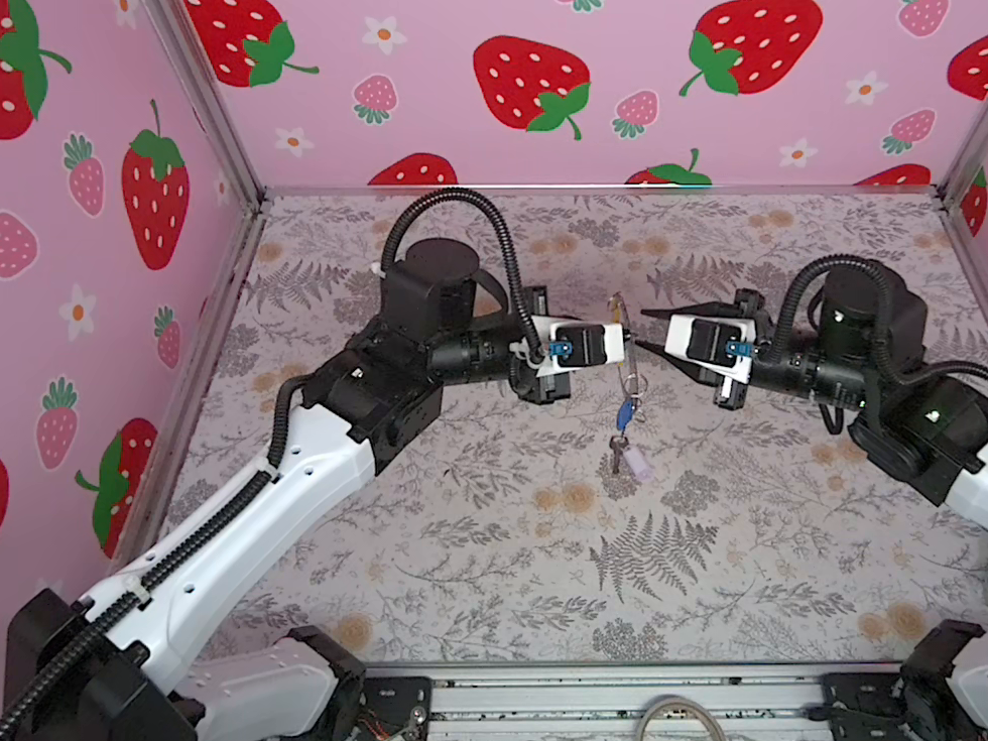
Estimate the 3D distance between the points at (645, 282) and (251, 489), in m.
0.739
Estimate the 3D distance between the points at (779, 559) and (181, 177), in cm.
96.5
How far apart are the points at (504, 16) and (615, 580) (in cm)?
75.1
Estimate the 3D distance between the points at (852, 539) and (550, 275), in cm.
54.1
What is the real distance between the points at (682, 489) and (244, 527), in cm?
58.7
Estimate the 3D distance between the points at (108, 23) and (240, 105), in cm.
23.7
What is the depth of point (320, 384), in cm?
54.0
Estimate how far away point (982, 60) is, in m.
1.093
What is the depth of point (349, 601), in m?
0.835
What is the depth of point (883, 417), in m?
0.544
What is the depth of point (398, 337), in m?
0.564
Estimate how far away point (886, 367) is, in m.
0.519
